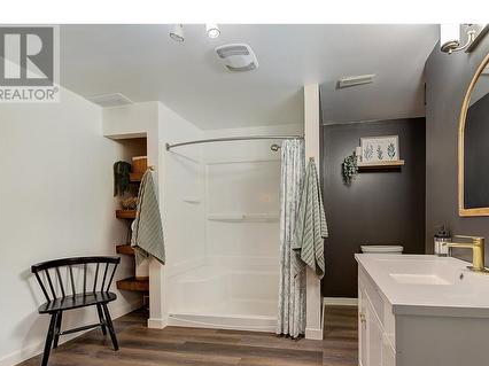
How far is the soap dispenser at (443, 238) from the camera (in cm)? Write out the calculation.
Edge pixels: (442, 224), (442, 256)
Real size ≈ 20.4 cm
Size in pixels = 256 - 224 = 32 px
Focal length ≈ 250 px
Distance from the camera = focal length * real size / size in pixels = 250 * 20.4 / 32 = 159.4 cm
